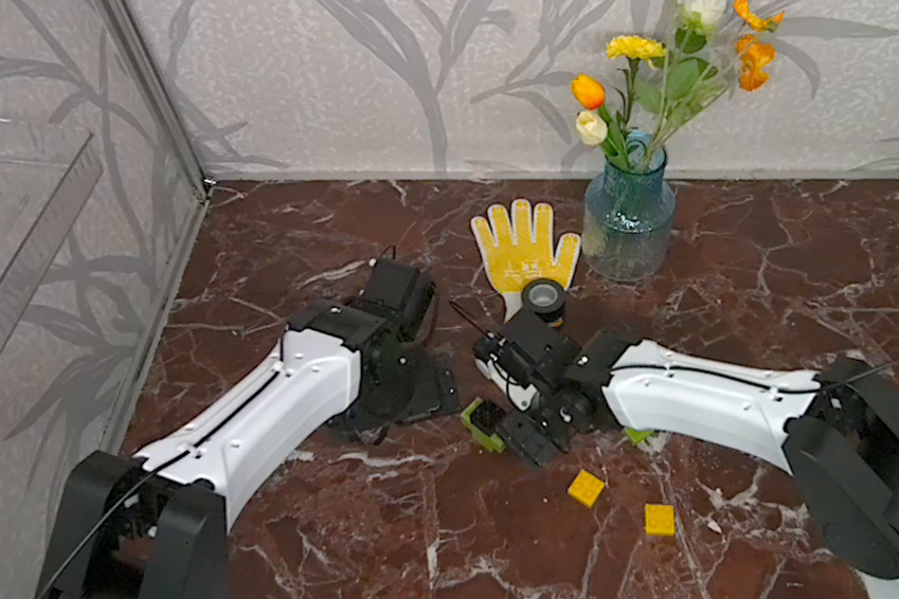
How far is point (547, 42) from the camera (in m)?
1.093
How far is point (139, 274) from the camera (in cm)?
111.2
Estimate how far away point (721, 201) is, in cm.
121.0
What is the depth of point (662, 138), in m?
0.996
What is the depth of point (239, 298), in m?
1.091
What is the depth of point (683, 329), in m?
1.060
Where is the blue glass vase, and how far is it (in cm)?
(627, 212), 104.0 cm
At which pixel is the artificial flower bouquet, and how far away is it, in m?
(662, 91), 0.968 m
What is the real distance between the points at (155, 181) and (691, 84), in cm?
79.2
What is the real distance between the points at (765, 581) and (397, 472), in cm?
43.3
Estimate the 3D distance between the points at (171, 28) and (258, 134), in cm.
20.6
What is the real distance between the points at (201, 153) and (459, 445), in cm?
64.4
